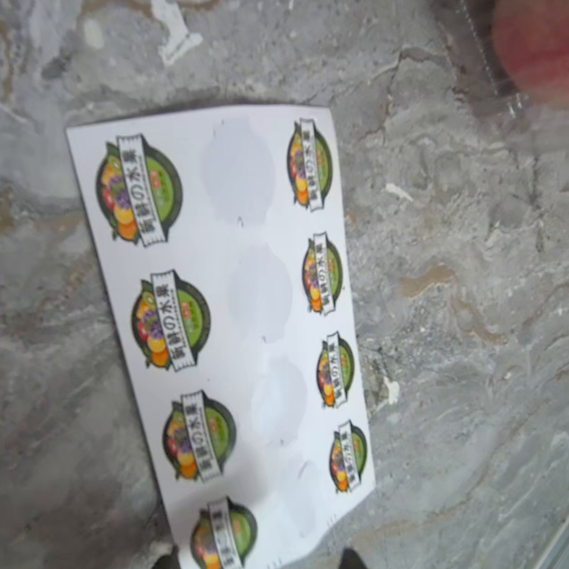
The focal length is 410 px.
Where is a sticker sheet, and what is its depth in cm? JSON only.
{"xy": [209, 188], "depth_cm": 10.6}
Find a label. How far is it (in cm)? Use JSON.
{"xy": [131, 148], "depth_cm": 9.5}
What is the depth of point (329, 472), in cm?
13.8
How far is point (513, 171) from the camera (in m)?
0.17
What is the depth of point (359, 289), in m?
0.14
